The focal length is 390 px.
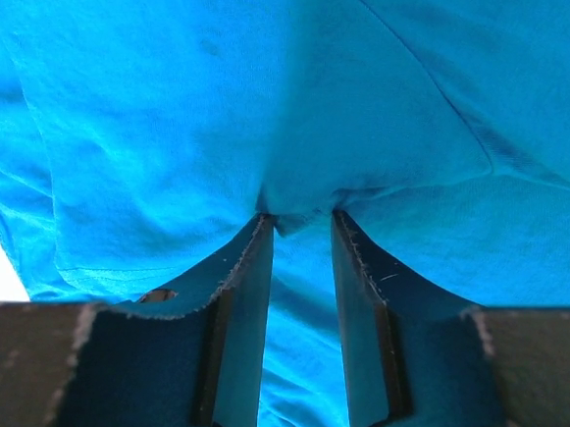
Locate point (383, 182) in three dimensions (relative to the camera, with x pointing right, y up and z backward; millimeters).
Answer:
(38, 12, -146)

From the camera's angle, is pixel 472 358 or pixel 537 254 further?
pixel 537 254

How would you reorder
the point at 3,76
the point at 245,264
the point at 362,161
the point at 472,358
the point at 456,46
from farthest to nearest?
the point at 3,76 > the point at 362,161 > the point at 456,46 > the point at 245,264 > the point at 472,358

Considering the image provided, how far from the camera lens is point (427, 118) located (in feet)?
0.436

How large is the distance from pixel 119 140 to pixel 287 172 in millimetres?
83

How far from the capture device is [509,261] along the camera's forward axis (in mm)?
141

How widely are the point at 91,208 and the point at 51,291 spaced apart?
0.091m

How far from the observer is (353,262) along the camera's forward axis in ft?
0.327

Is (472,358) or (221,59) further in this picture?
(221,59)

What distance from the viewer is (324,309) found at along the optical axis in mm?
186

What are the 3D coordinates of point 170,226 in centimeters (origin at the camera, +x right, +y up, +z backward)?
(-5.6, -0.6, -18.8)

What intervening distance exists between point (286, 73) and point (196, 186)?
0.212 ft

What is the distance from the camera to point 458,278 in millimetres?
151

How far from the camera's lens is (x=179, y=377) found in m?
0.052

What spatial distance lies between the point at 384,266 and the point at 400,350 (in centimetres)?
4.0

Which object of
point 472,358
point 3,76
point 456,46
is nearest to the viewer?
point 472,358

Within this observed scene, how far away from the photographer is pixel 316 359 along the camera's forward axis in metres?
0.208

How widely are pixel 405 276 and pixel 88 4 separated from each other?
15.4 cm

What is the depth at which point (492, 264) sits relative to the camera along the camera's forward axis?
14.4cm

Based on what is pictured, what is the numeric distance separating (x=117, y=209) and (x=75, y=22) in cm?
8.5

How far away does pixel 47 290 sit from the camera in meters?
0.254

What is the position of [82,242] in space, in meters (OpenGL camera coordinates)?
(-0.109, -0.016, -0.211)

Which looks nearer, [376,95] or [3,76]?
[376,95]
